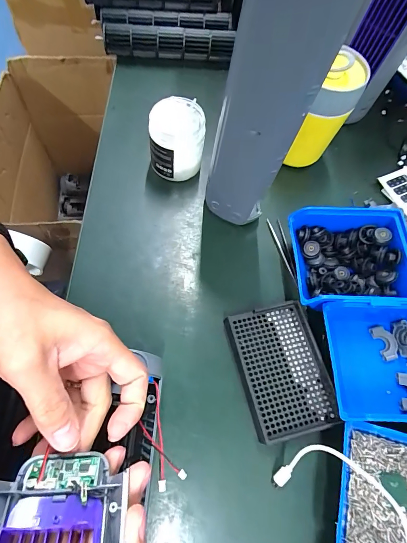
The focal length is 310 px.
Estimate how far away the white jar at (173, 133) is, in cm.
43.0
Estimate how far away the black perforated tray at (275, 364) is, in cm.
33.9
